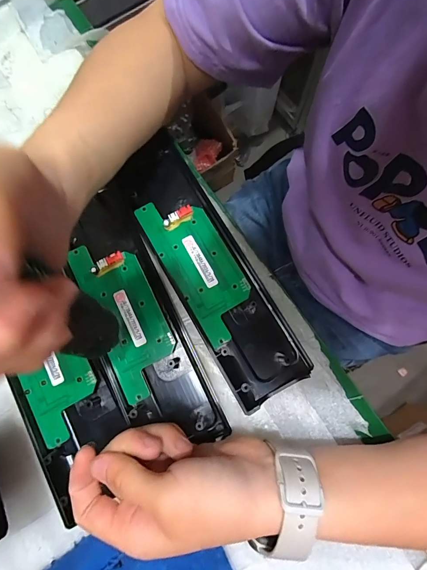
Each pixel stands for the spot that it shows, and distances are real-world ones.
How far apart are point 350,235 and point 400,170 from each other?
0.271 ft

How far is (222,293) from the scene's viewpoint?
0.890 feet

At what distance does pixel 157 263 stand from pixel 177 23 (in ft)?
0.63

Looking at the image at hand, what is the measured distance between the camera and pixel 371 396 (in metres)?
1.00

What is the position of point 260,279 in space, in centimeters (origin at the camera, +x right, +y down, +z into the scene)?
(4.1, -0.5, 28.5)

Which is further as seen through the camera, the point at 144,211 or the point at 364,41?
the point at 144,211

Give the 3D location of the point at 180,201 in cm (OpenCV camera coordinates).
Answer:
(-3.1, -7.8, 29.5)

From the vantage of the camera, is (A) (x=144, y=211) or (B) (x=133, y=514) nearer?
(B) (x=133, y=514)

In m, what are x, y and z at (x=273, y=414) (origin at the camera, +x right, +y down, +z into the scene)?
(0.048, 0.104, 0.262)

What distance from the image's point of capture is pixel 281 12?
213 millimetres

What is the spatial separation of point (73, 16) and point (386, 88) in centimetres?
36.9

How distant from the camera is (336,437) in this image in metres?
0.27

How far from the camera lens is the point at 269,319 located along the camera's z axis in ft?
0.90

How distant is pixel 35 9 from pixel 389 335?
559 mm

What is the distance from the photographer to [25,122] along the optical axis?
1.021 feet

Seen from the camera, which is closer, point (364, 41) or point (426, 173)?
point (364, 41)

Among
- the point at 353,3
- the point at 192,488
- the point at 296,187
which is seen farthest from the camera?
the point at 296,187

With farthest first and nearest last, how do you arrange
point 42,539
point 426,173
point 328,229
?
point 328,229 → point 42,539 → point 426,173

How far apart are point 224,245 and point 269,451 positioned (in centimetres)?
16.1

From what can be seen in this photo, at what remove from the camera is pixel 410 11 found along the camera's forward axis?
18.1 centimetres

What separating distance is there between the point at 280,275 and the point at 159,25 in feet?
1.01

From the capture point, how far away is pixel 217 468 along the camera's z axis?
17.9 centimetres

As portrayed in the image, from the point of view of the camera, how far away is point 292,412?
0.26 m
